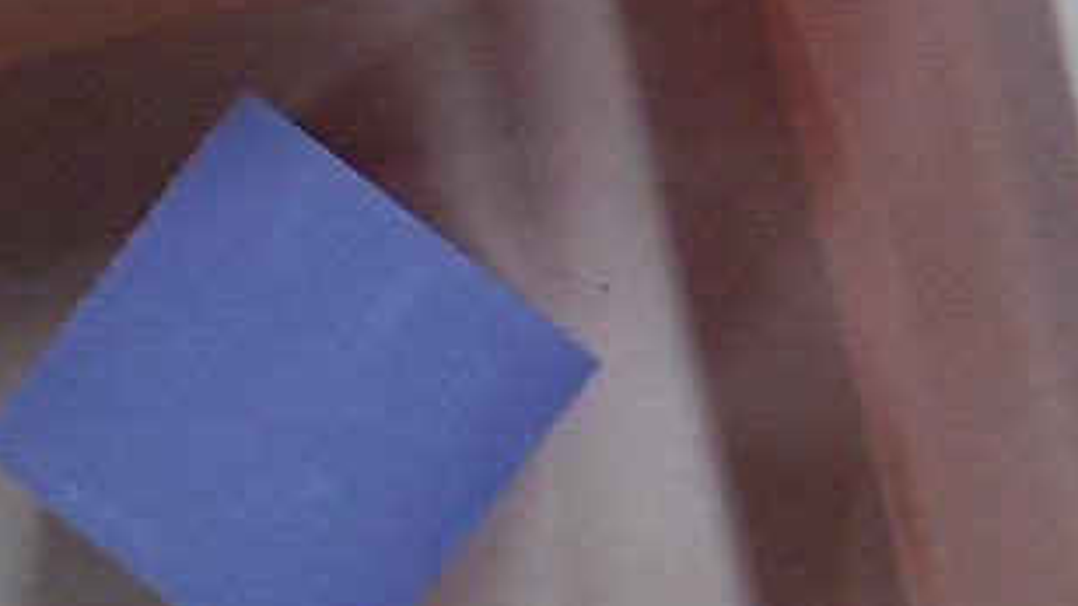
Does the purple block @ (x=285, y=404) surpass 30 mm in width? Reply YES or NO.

YES

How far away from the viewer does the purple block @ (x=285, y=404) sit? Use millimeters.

220 mm

